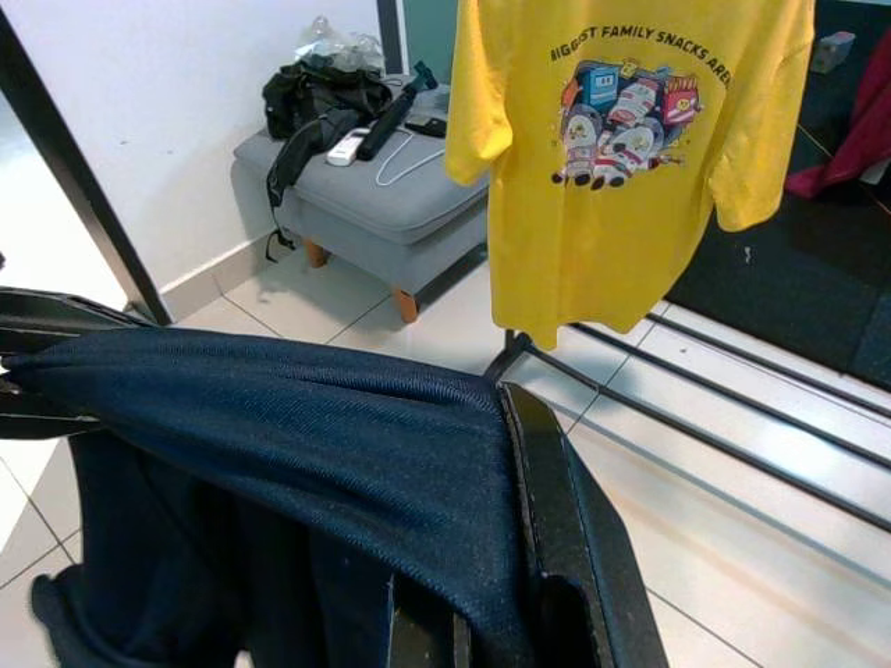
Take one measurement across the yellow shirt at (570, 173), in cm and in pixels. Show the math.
Physical span ≈ 41.9 cm
Opposite edges: (450, 173), (784, 173)
Apparent span = 784 − 450 = 334 px
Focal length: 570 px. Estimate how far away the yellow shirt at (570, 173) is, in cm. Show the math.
Depth = focal length × physical span / apparent span = 570 × 41.9 / 334 = 71.5 cm
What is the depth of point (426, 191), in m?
1.045
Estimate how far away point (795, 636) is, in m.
0.784
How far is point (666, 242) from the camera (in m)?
0.809
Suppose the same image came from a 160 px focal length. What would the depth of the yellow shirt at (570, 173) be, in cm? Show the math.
Depth = focal length × physical span / apparent span = 160 × 41.9 / 334 = 20.1 cm
